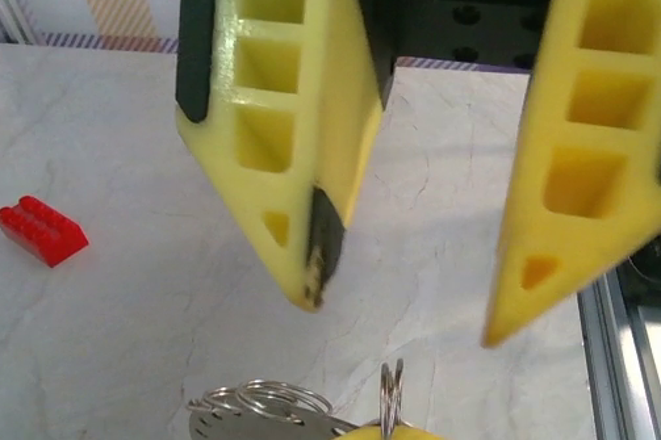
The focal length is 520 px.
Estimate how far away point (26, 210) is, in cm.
38.6
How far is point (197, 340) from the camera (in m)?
0.325
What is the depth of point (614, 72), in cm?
7.3
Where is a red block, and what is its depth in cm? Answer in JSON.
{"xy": [33, 225], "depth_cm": 37.2}
